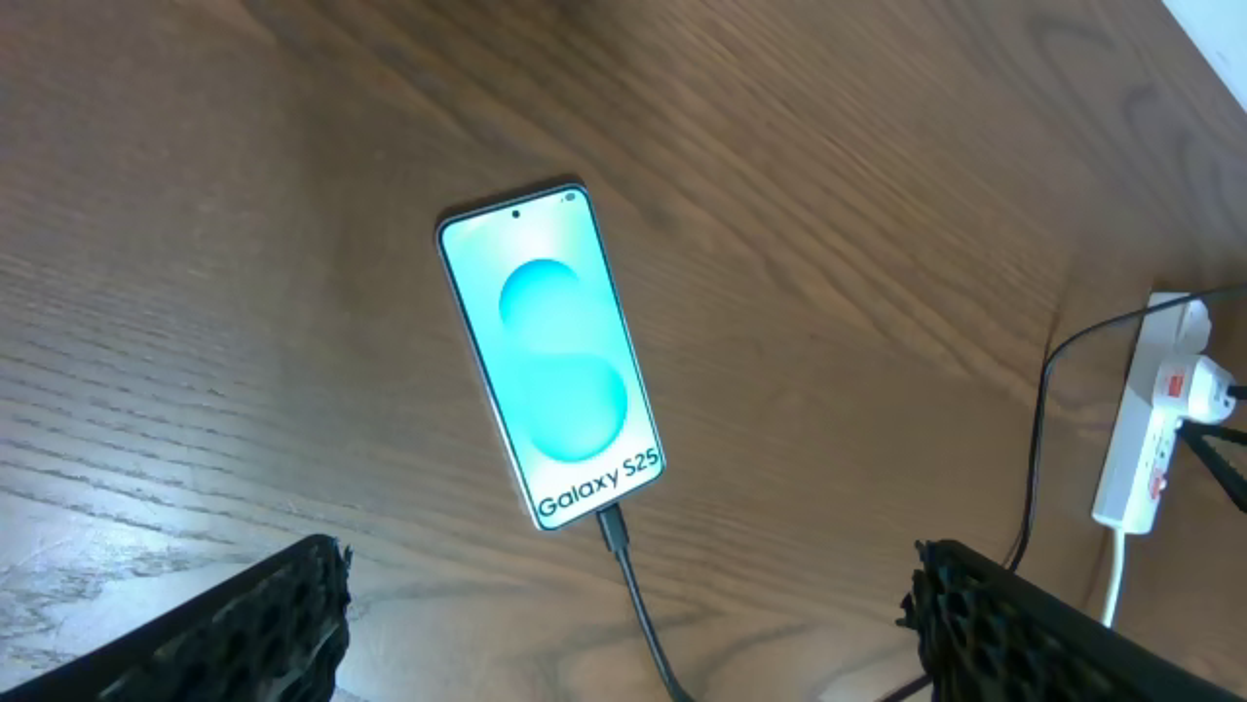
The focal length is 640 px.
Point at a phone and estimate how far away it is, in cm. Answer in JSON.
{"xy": [521, 244], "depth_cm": 26.7}
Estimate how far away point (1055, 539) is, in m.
0.512
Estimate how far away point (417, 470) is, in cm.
26.4
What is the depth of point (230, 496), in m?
0.232
